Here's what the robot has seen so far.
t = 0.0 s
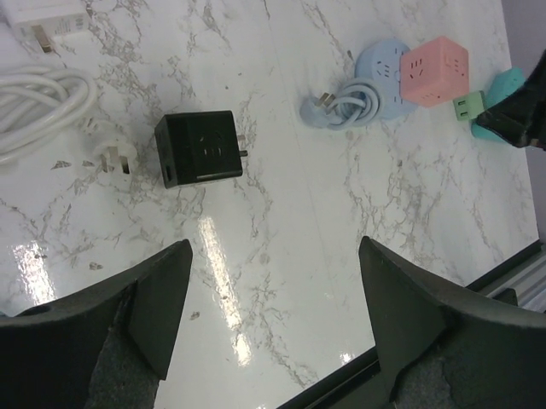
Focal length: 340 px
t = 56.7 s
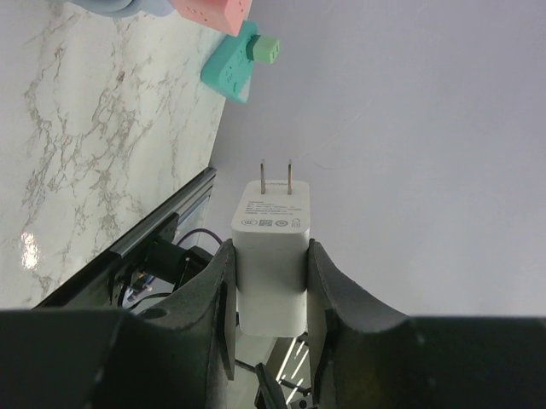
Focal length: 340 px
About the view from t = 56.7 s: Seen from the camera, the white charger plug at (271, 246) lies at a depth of 13.0 cm.
